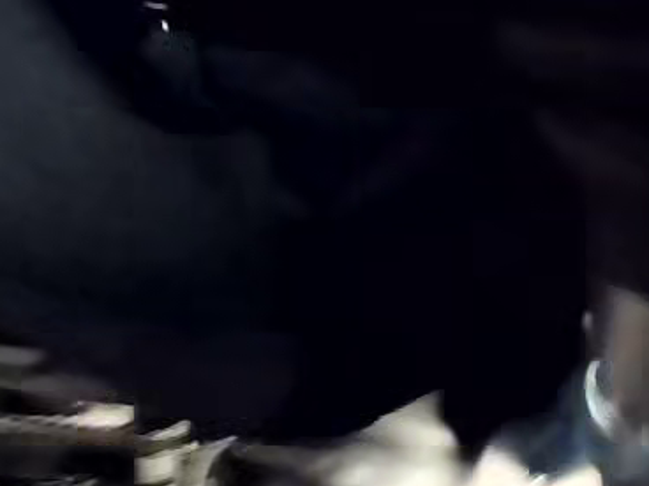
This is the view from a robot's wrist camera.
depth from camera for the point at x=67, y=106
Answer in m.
0.092

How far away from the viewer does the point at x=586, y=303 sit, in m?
0.085

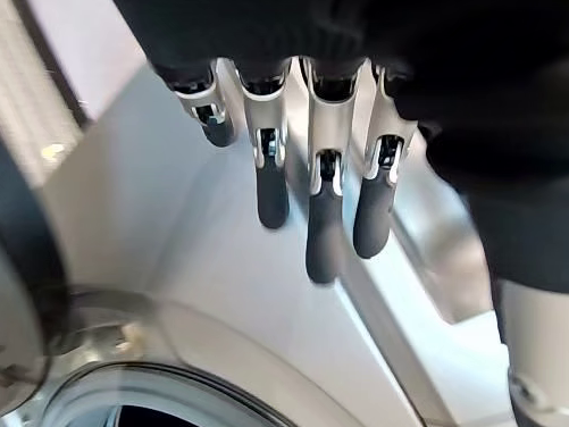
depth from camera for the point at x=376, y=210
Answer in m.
0.152

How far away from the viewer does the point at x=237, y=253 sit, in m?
0.201

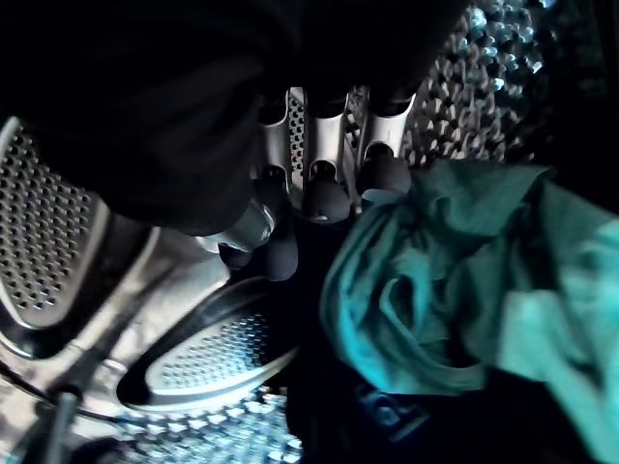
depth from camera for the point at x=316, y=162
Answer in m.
0.136

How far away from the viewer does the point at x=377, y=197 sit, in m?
0.131

